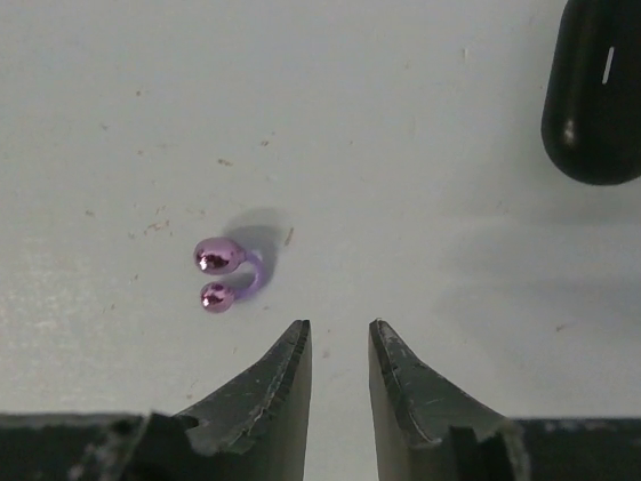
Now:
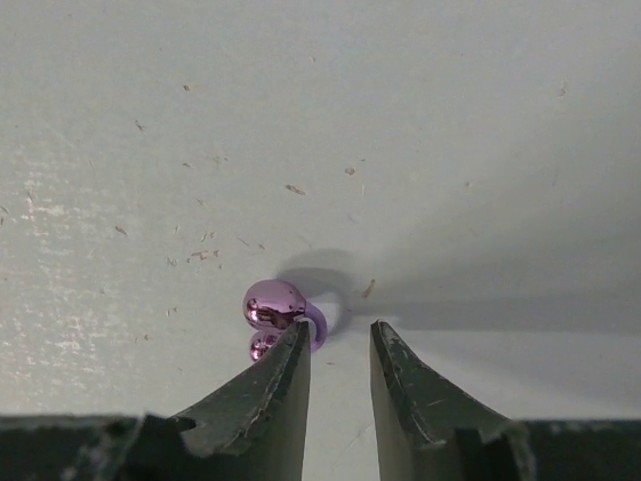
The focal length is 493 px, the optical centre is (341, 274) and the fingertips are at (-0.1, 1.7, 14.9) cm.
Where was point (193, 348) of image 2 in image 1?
[153, 311]
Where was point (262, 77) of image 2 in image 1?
[194, 79]
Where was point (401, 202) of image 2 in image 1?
[306, 163]
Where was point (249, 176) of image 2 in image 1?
[190, 156]
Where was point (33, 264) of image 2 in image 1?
[17, 253]
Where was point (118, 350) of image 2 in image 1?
[89, 322]
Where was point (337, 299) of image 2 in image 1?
[267, 250]
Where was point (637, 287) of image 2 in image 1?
[489, 207]
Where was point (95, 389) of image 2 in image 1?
[69, 364]
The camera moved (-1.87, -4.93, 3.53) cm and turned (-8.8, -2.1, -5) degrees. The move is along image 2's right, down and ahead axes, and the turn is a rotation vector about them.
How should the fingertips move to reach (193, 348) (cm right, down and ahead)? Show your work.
Same point in image 1: (153, 311)
Lens distortion: small
Corrected for the turn = (153, 311) rotated by (8.8, 2.1, 5) degrees = (174, 220)
Shift in y = 220 − 348 = -128 px
Pixels from centre = 220 − 274 = -54 px
Depth = (focal length × move down − pixels from centre × move ahead) ÷ shift = (493 × (-4.93) − (-54) × 3.53) ÷ (-128) = (-2430.49 − (-190.62)) ÷ (-128) = -2239.87 ÷ (-128) = 17.5 cm
Right of the camera = (x − centre x) × depth ÷ focal length = (193 − 341) × 17.5 ÷ 493 = -5.3 cm
Down from the camera = (y − centre y) × depth ÷ focal length = (348 − 274) × 17.5 ÷ 493 = 2.6 cm
Offset = (right, down, depth) − fingertips = (-5.3, 2.6, 17.5) − (-0.1, 1.7, 14.9) = (-5.2, 0.9, 2.6) cm
Between the fingers? no
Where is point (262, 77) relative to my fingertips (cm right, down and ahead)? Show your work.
Same point in image 1: (194, 79)
Lens distortion: small
Corrected for the turn = (194, 79) rotated by (8.8, 2.1, 5) degrees = (225, -25)
Shift in y = -25 − 77 = -102 px
Pixels from centre = -25 − 274 = -299 px
Depth = (focal length × move down − pixels from centre × move ahead) ÷ shift = (493 × (-4.93) − (-299) × 3.53) ÷ (-102) = (-2430.49 − (-1055.47)) ÷ (-102) = -1375.02 ÷ (-102) = 13.5 cm
Right of the camera = (x − centre x) × depth ÷ focal length = (262 − 341) × 13.5 ÷ 493 = -2.2 cm
Down from the camera = (y − centre y) × depth ÷ focal length = (77 − 274) × 13.5 ÷ 493 = -5.4 cm
Offset = (right, down, depth) − fingertips = (-2.2, -5.4, 13.5) − (-0.1, 1.7, 14.9) = (-2.1, -7.1, -1.4) cm
Between the fingers? no
